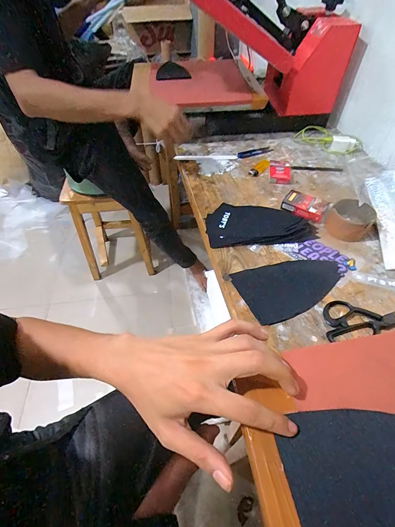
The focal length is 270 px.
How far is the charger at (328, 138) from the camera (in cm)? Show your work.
Edge pixels: (298, 131), (357, 149)
Physical span ~ 18.2 cm
Span in pixels = sqrt((357 - 298)**2 + (149 - 131)**2) = 62 px
Distance from the camera = focal length * physical span / span in pixels = 270 * 18.2 / 62 = 79.3 cm
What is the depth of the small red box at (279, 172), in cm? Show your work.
Edge pixels: (279, 161), (279, 184)
Physical span ~ 5.9 cm
Span in pixels = 184 - 161 = 23 px
Distance from the camera = focal length * physical span / span in pixels = 270 * 5.9 / 23 = 69.3 cm
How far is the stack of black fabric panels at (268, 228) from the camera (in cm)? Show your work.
Edge pixels: (206, 233), (314, 226)
Physical span ~ 23.8 cm
Span in pixels = sqrt((314 - 206)**2 + (233 - 226)**2) = 108 px
Distance from the camera = focal length * physical span / span in pixels = 270 * 23.8 / 108 = 59.5 cm
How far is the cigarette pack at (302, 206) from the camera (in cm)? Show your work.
Edge pixels: (284, 197), (324, 214)
Physical span ~ 9.8 cm
Span in pixels = sqrt((324 - 284)**2 + (214 - 197)**2) = 43 px
Distance from the camera = focal length * physical span / span in pixels = 270 * 9.8 / 43 = 61.5 cm
